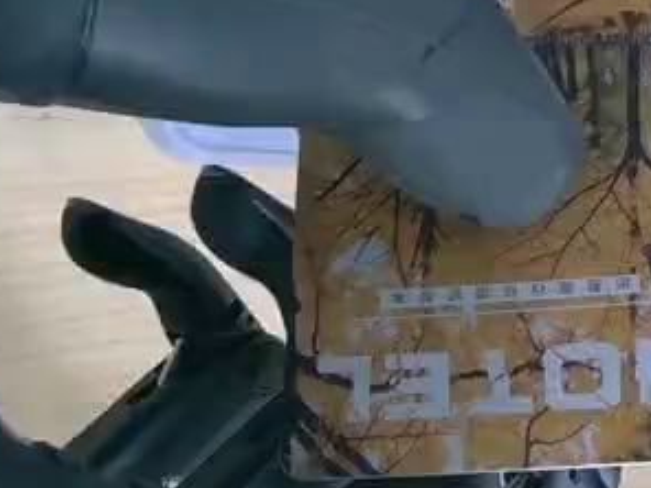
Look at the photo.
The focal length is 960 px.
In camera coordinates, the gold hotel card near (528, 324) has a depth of 118 millimeters.
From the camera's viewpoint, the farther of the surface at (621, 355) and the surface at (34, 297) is the surface at (34, 297).
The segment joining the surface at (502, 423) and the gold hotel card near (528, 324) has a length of 13 millimeters.
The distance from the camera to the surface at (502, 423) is 115 millimeters.
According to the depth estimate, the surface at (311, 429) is 122 millimeters from the camera.
